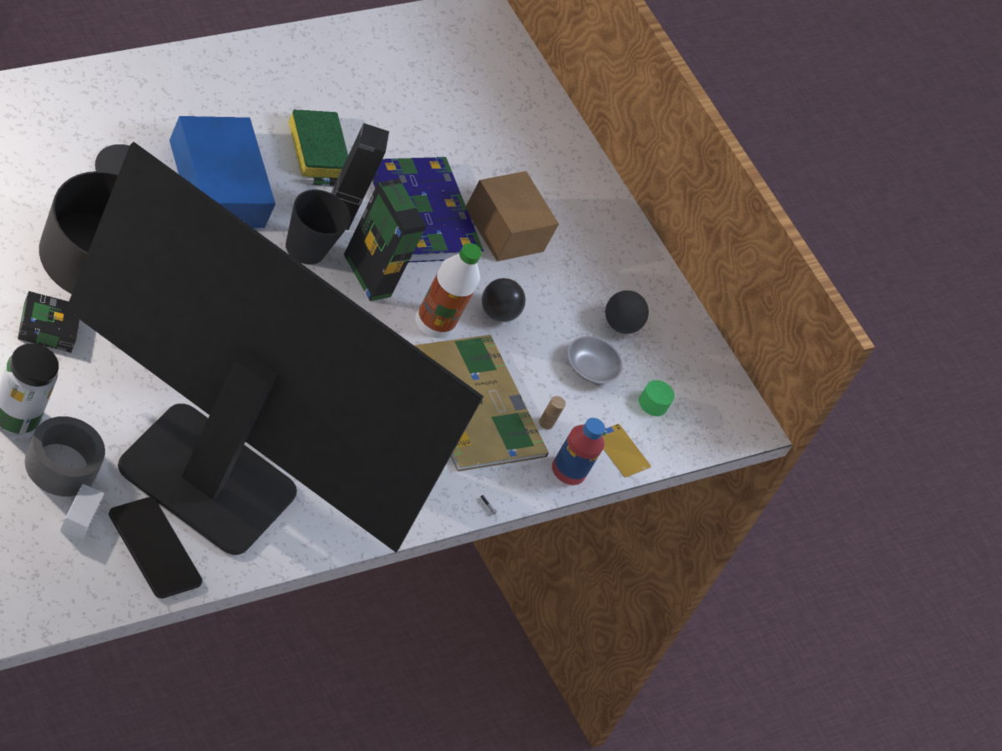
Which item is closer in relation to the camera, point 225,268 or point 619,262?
point 225,268

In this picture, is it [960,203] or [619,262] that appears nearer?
[619,262]

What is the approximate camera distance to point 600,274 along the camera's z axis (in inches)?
205.77

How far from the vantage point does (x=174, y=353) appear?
459.4 centimetres

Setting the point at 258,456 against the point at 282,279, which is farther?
the point at 258,456

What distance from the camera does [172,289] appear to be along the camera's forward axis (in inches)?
178.07

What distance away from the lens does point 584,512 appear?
565.4cm

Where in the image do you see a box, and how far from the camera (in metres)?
(225, 164), 5.018 metres

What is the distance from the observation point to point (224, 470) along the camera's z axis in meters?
4.639

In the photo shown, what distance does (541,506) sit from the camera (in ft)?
16.069

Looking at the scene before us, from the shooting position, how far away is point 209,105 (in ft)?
16.939

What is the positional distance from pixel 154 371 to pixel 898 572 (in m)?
2.067

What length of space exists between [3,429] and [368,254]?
0.658 metres

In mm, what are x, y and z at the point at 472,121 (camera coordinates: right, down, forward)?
(-46, -402, 5338)

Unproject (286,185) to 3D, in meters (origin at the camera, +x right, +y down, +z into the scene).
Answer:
(-0.325, -0.288, 5.116)

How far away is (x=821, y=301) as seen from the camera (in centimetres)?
501.6

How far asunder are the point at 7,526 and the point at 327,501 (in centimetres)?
43.4

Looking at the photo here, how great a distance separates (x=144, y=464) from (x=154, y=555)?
0.497 ft
